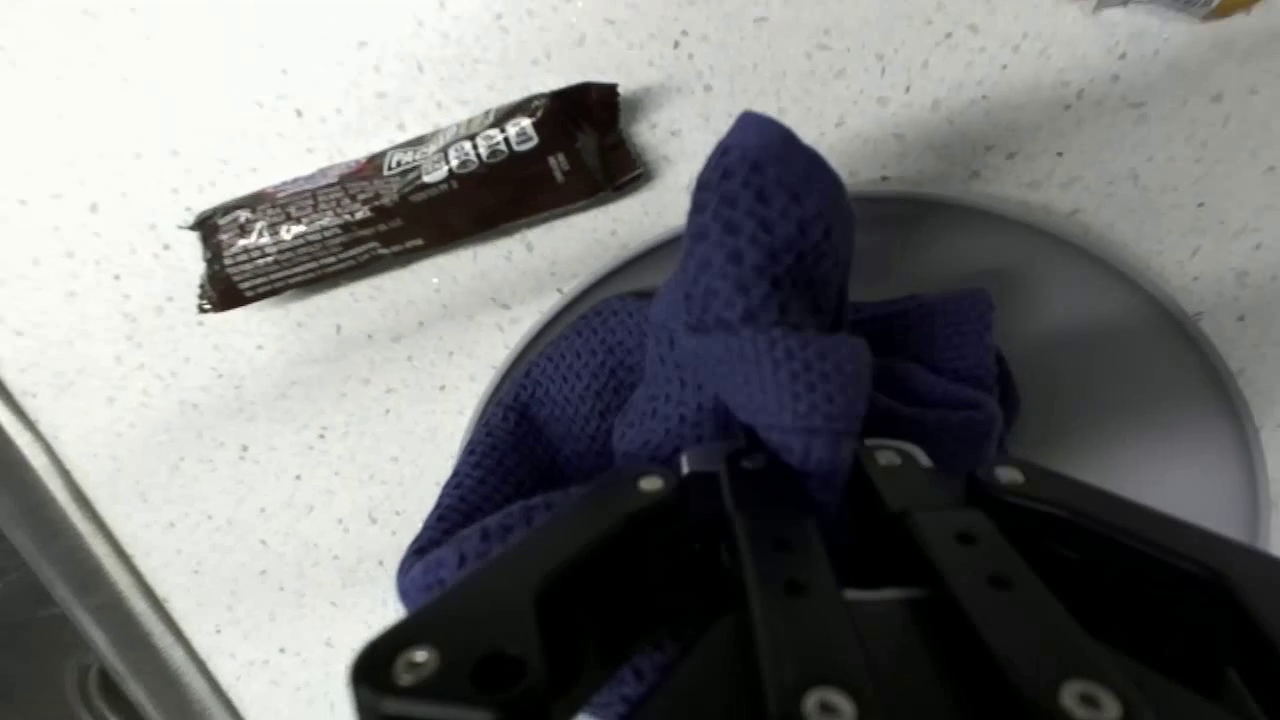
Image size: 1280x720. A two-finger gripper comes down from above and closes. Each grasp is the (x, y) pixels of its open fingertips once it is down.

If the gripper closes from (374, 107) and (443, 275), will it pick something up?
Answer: Yes

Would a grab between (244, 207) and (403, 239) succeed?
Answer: No

